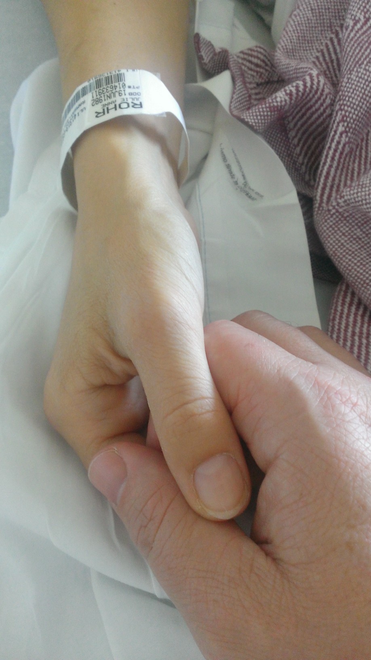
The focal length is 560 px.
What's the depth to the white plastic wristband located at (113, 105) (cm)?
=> About 30.0 cm
